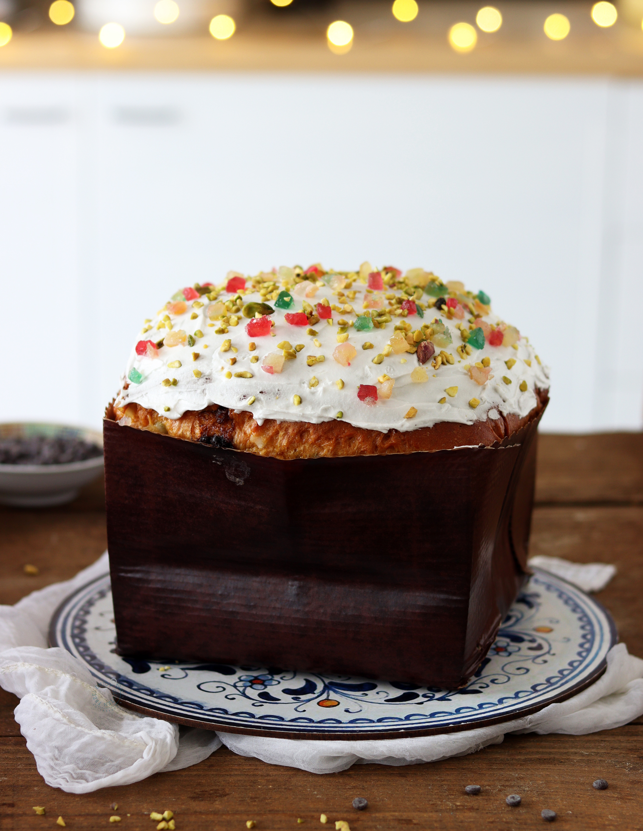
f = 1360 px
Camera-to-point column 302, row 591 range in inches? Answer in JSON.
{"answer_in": 25.5}
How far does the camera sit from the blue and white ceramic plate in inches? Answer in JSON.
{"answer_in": 24.4}
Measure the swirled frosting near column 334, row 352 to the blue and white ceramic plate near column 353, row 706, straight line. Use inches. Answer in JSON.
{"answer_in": 6.4}
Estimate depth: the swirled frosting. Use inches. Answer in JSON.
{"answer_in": 24.8}
